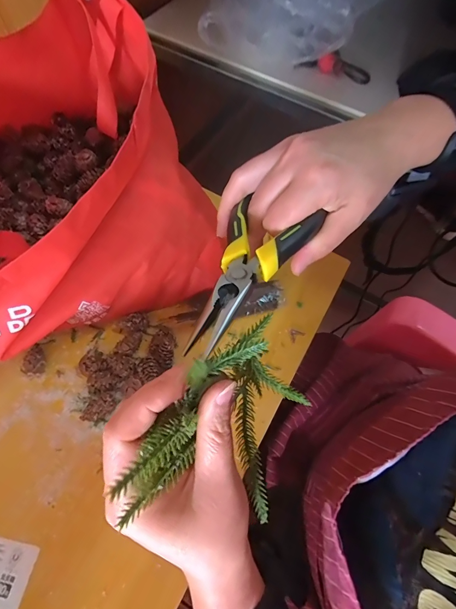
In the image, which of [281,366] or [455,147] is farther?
[281,366]

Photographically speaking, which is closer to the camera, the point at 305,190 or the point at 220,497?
the point at 220,497

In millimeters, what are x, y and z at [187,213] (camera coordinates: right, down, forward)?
(-45, -102, 373)

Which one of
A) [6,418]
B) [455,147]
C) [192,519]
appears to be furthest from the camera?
[6,418]

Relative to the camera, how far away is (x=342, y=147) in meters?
0.199

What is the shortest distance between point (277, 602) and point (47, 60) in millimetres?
500

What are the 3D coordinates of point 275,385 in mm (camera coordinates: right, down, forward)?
(31, 52, 214)

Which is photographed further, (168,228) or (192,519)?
(168,228)

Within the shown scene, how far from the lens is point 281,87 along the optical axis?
571 mm

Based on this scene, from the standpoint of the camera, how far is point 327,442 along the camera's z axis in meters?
0.409

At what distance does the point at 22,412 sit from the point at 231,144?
70.8 centimetres

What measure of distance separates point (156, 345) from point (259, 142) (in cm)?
55.6

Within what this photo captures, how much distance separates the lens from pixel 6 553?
0.998 ft

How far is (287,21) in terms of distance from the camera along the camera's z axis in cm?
54.1

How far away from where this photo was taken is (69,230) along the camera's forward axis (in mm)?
251

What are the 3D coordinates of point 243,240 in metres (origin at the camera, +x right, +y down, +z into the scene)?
(0.009, -0.040, 0.209)

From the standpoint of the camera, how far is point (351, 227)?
0.719 feet

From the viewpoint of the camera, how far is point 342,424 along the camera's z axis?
1.368 ft

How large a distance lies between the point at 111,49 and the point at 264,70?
0.331m

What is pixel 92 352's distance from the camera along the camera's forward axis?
380 mm

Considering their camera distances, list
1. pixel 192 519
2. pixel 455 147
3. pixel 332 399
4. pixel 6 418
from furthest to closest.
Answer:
1. pixel 332 399
2. pixel 6 418
3. pixel 455 147
4. pixel 192 519

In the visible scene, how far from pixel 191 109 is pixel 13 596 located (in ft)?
2.820

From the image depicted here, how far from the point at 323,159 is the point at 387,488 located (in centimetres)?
21.2
